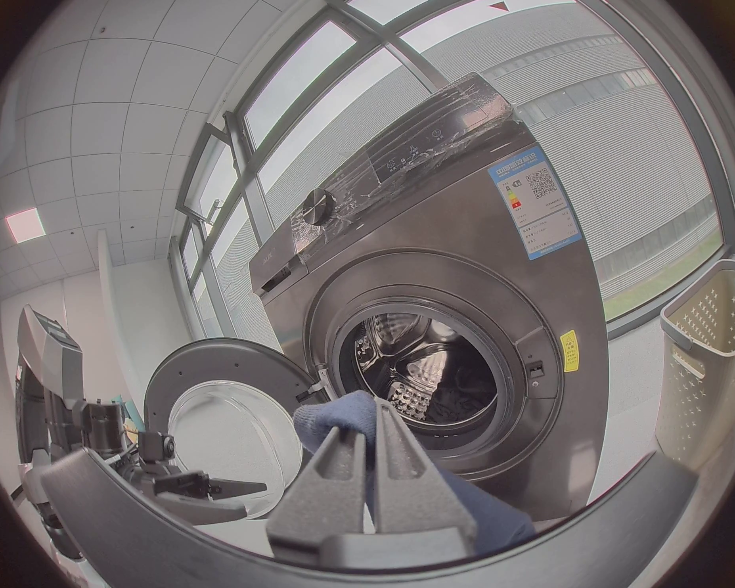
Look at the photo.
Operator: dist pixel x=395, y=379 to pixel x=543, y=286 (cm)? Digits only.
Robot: 58.1
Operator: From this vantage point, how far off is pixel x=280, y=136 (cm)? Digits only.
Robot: 127.7
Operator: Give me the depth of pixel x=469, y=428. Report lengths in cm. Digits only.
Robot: 32.5
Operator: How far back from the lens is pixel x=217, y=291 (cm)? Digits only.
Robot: 227.8
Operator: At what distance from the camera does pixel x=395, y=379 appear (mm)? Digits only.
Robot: 673
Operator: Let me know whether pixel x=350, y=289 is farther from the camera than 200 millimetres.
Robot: Yes
